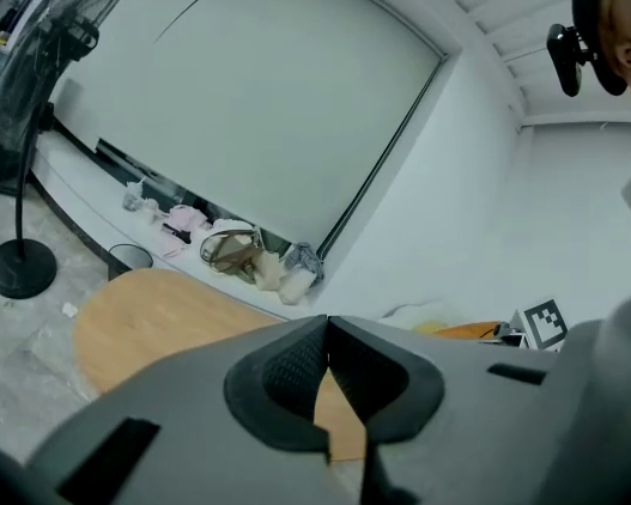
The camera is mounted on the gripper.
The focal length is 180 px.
What depth does the camera see the spot at (369, 92) at? Answer: 85.4cm
What's the depth to the spot at (326, 75)? Answer: 77.3cm
At what distance from the camera does the spot at (325, 104) appear? Answer: 85.0cm
Depth of the spot at (423, 224) from the viewer? Answer: 98.7cm
Looking at this photo, what's the depth of the spot at (281, 184)? Answer: 100.4cm
I want to know how far the spot at (376, 91) is from the camera. Answer: 85.6cm
